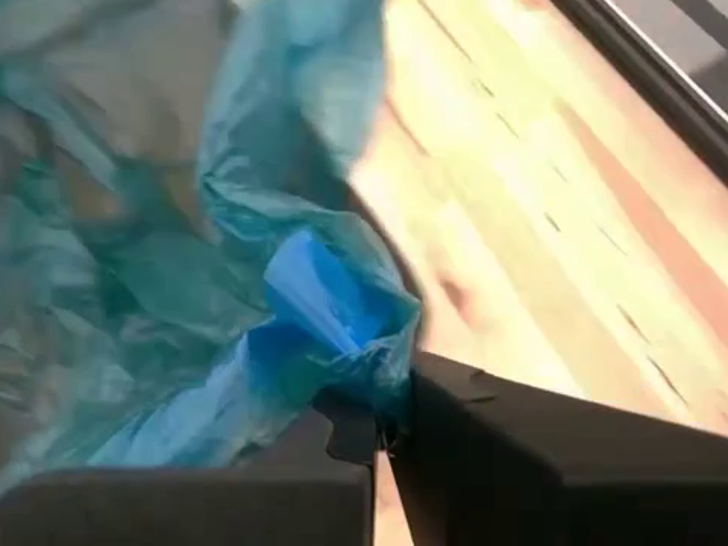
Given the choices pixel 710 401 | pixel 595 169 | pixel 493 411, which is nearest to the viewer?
pixel 493 411

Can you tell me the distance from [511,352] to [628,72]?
267 mm

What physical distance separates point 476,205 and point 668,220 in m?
0.142

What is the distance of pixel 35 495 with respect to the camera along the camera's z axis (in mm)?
34

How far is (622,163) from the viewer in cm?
41.0

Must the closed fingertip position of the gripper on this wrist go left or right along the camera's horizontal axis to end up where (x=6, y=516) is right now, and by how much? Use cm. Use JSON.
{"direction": "left", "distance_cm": 2.9}

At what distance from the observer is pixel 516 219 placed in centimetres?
39.9

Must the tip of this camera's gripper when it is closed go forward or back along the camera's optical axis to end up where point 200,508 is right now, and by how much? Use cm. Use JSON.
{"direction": "back", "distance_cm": 7.5}

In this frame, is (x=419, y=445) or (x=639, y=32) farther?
(x=639, y=32)

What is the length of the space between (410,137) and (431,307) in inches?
6.04

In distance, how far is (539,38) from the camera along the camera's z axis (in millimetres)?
458

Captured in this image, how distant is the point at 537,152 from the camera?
1.373 feet

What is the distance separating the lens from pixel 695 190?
15.64 inches

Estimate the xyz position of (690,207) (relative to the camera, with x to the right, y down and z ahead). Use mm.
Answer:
(248, -50, 392)

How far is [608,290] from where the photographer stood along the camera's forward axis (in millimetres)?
374

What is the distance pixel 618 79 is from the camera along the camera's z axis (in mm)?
437

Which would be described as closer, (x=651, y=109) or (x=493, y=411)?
(x=493, y=411)

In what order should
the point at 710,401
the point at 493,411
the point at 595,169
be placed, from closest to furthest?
the point at 493,411 < the point at 710,401 < the point at 595,169

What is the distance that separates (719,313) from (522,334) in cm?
13.6

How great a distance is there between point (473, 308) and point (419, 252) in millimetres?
61

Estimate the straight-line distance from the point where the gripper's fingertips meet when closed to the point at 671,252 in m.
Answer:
0.354

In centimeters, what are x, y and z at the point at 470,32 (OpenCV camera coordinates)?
(9.8, -22.4, 46.6)

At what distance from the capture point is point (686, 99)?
0.412 m

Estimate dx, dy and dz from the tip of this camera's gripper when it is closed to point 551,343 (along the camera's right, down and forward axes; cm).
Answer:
(13.2, 3.2, 25.4)

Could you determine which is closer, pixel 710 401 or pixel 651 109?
pixel 710 401

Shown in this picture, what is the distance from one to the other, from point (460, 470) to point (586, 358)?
1.100ft

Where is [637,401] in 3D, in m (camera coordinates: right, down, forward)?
(0.185, 0.087, 0.346)
